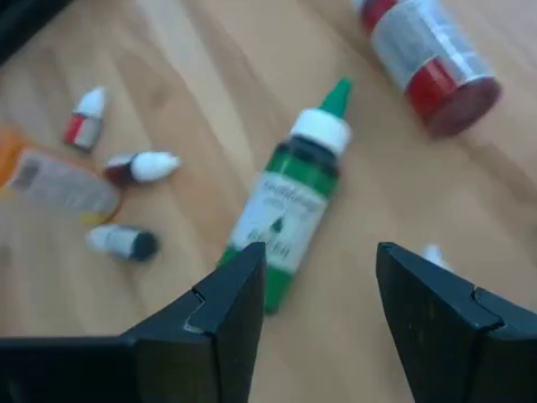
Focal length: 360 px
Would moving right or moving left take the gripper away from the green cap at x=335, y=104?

Left.

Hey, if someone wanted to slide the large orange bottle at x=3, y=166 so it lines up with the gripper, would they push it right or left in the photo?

Right.

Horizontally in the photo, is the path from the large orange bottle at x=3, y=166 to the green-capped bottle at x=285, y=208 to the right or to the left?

Right.

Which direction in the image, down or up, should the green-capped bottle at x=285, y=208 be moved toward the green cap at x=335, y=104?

Up.

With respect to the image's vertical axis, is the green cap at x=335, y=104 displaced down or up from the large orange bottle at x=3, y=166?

Up.

